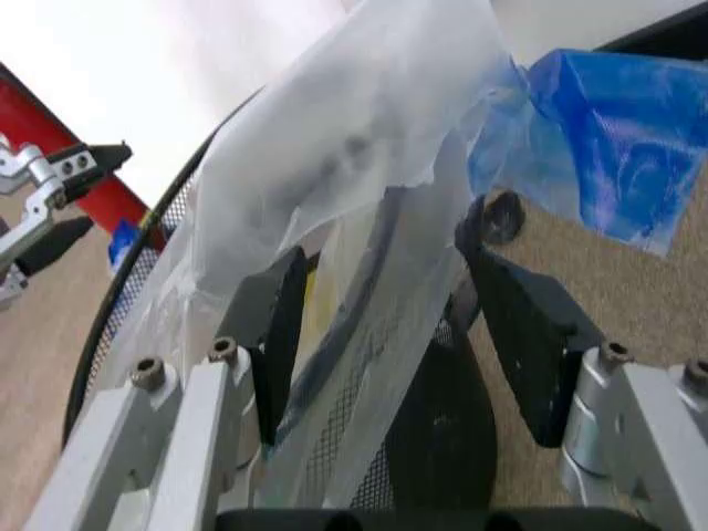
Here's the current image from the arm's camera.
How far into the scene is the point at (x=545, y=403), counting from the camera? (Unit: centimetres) Somewhere near 9 cm.
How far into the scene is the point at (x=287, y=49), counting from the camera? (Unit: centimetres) Somewhere near 49 cm.
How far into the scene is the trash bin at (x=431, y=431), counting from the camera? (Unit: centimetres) Somewhere near 37 cm.
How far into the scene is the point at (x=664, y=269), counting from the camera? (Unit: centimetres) Somewhere near 32 cm.
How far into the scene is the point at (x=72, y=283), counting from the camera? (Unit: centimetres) Somewhere near 119 cm.
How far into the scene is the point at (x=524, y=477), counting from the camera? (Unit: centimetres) Somewhere near 32 cm.
